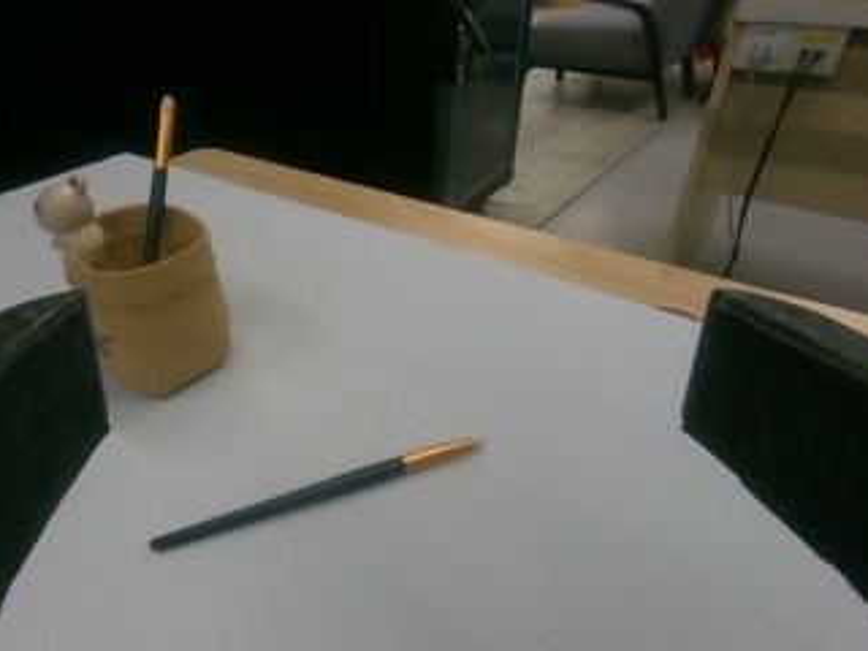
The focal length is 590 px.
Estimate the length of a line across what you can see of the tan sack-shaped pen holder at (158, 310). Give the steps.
Real size ≈ 10.1 cm
Edge pixels: (118, 210), (189, 380)
Size in the image = sqrt((189 - 118)^2 + (380 - 210)^2) = 184 px
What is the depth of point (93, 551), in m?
0.233
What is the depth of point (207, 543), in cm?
23.5
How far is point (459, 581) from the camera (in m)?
0.218
